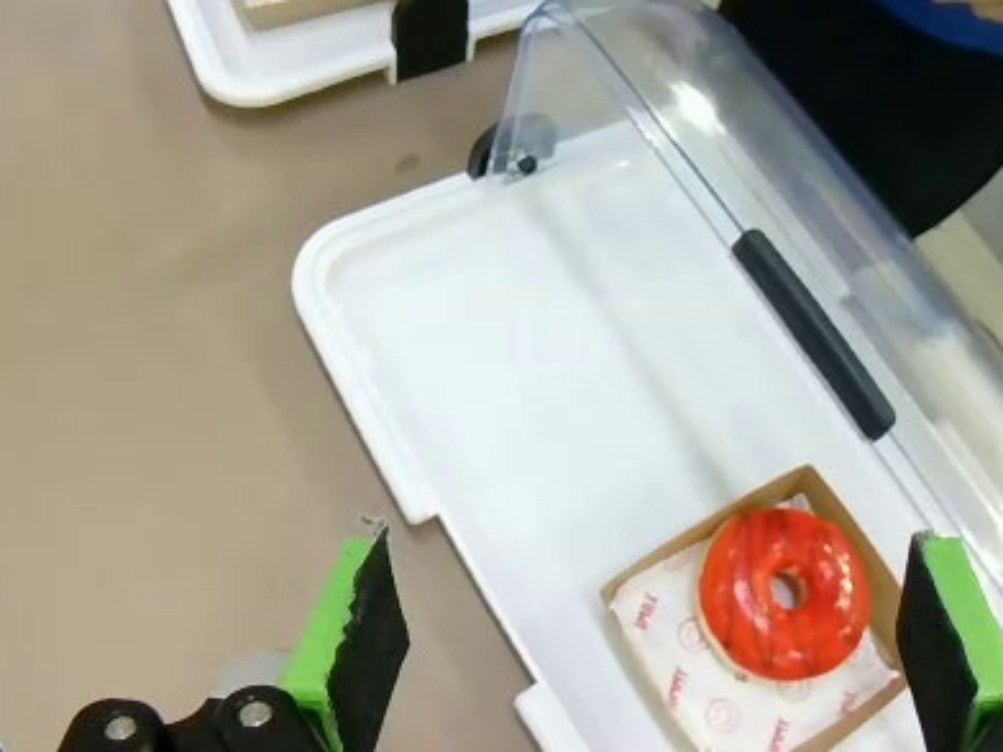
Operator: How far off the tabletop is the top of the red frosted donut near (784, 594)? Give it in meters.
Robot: It reaches 0.049 m.
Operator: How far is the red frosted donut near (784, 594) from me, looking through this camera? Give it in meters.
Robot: 0.460 m from the camera.
